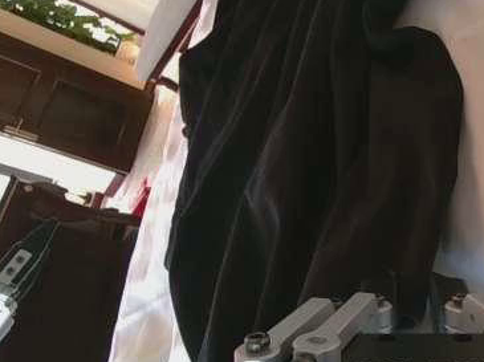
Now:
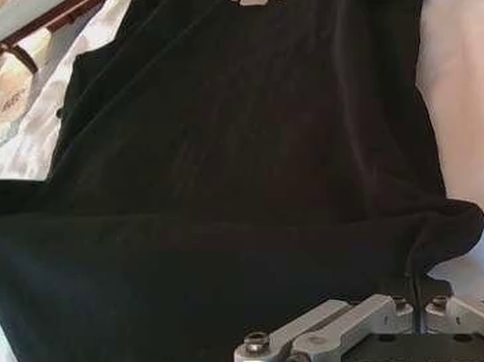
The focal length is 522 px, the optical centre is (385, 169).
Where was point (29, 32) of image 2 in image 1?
[167, 60]
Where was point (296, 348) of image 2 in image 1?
on the gripper
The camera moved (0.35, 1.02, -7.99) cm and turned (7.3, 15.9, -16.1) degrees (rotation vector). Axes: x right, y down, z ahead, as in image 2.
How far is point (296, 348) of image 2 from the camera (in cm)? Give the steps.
In image 1: it moves with the camera, so can't triangulate
Depth by eye ~ 12.5 cm
